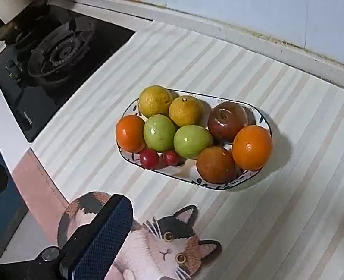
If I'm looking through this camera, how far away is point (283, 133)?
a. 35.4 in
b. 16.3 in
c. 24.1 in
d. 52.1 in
b. 16.3 in

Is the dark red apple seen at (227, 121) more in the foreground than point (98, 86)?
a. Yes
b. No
a. Yes

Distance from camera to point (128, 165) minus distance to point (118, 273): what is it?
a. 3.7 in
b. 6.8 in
a. 3.7 in

